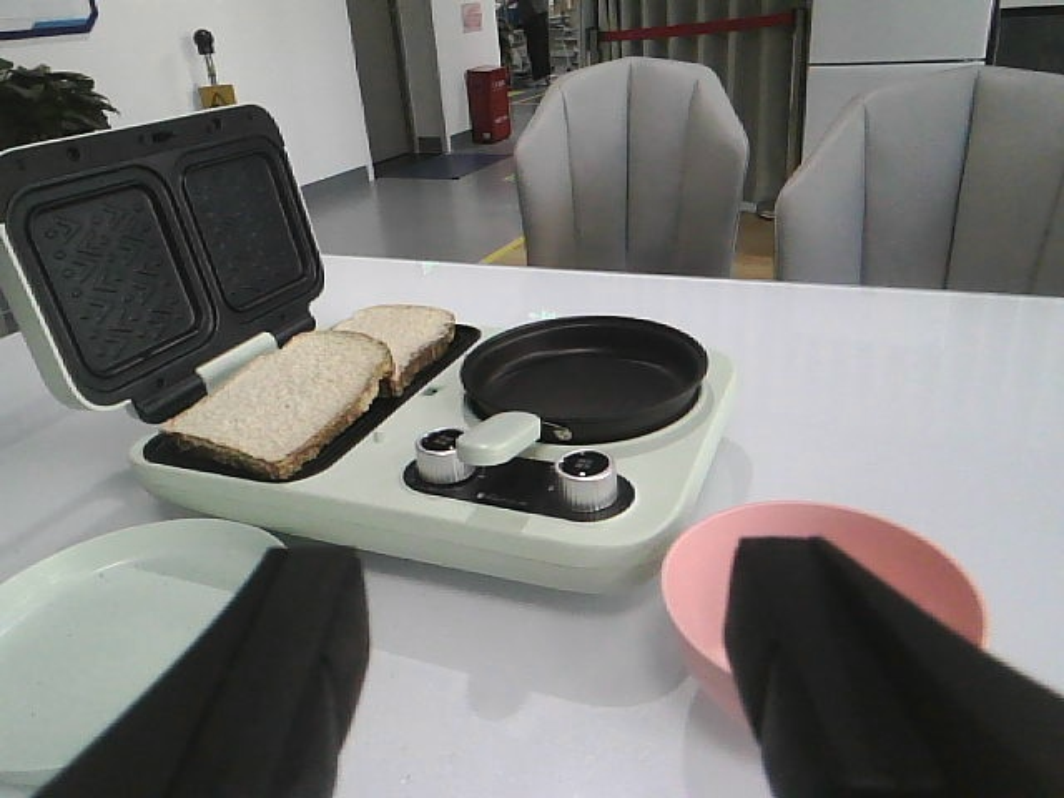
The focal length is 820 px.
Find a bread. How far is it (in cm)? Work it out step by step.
Location: (271, 416)
Endpoints: (215, 458), (377, 342)
Apparent size = √((377 − 215)² + (458 − 342)²) = 199 px
Real size ≈ 13.4 cm
Distance = focal length × real size ÷ apparent size = 820 × 13.4 ÷ 199 = 55.2 cm
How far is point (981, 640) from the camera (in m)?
0.322
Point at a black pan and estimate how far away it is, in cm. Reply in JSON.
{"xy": [604, 378], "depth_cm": 57.1}
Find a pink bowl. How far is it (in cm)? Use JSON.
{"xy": [918, 569], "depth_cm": 38.0}
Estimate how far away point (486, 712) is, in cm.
38.4
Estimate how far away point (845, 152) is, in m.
1.232
